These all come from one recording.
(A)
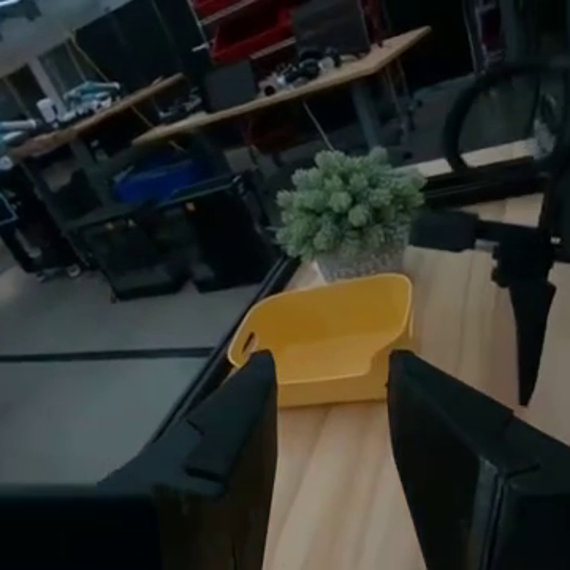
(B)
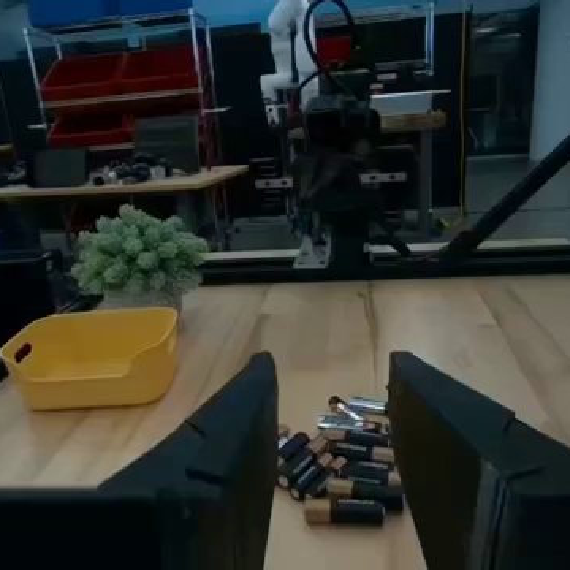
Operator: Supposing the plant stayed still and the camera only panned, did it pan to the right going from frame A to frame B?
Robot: Yes.
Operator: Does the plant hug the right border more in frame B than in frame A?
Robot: No.
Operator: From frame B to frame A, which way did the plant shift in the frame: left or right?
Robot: Right.
